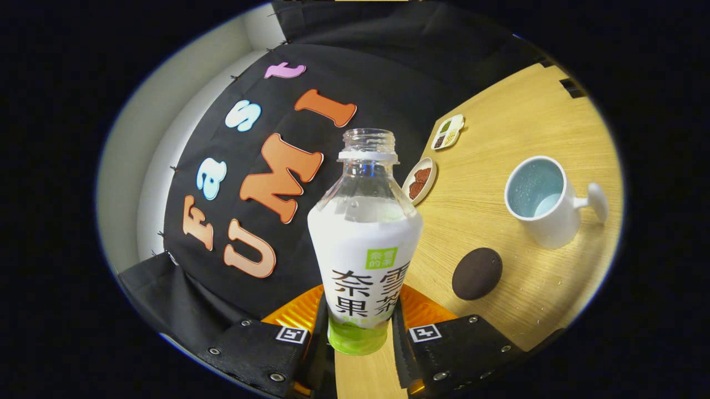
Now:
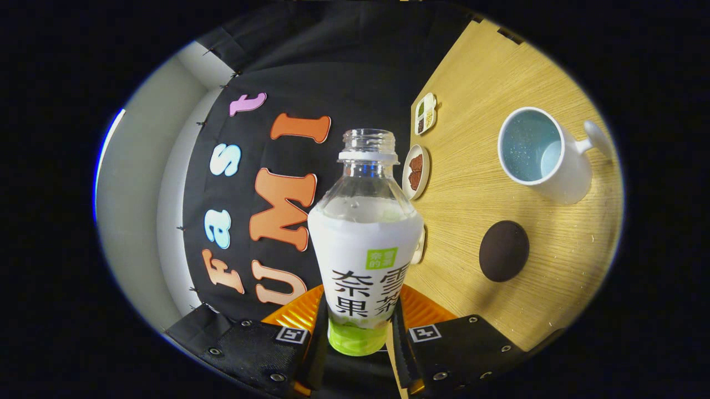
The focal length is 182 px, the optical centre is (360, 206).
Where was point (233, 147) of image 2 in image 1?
[255, 106]
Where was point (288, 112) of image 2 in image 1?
[319, 90]
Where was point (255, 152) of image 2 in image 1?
[274, 117]
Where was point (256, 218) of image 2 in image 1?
[251, 178]
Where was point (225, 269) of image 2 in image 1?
[201, 221]
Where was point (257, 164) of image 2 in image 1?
[271, 128]
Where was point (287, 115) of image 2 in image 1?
[317, 92]
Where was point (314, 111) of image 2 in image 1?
[344, 96]
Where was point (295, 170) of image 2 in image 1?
[305, 144]
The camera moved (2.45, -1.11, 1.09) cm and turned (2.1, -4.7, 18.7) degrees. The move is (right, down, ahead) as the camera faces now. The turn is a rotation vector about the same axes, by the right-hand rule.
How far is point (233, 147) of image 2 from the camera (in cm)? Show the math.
Match in image 1: (255, 106)
Lens distortion: too large to triangulate
Depth by eye ≈ 67.0 cm
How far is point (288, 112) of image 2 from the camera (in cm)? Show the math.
Match in image 1: (319, 90)
Lens distortion: too large to triangulate
Depth by eye ≈ 67.7 cm
